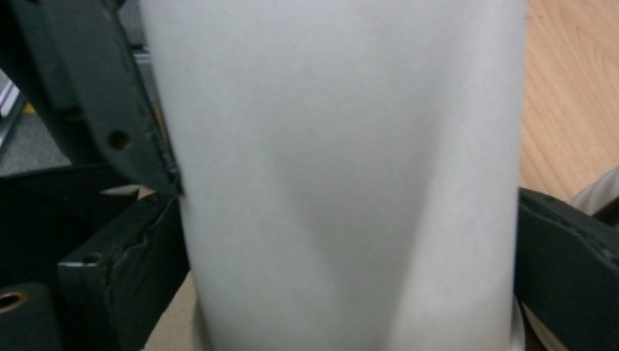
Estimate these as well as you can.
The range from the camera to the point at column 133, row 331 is 6.5 cm.
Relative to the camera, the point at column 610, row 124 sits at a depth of 23.7 cm.
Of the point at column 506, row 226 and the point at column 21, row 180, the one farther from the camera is the point at column 21, row 180.
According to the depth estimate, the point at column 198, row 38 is 5.0 cm from the camera.
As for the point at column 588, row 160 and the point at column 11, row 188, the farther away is the point at column 11, row 188.
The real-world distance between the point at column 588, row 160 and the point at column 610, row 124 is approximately 4.4 cm.
